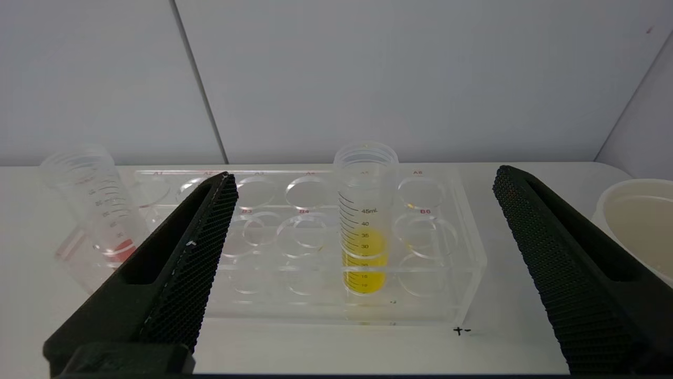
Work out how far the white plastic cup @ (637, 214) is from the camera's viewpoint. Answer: roughly 18.5 centimeters
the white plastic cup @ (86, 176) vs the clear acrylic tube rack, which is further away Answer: the clear acrylic tube rack
